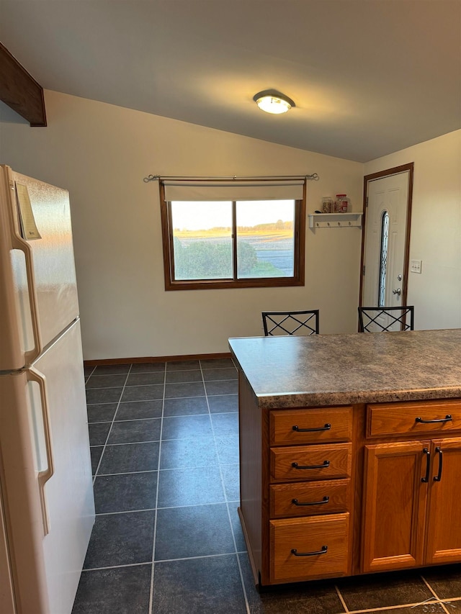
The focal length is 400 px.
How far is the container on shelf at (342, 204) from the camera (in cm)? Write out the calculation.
Edges: (342, 194), (342, 213)
Actual size ≈ 21.9 cm
Size in the image = 213 − 194 = 19 px
Depth = focal length × actual size / size in the image = 400 × 21.9 / 19 = 461.1 cm
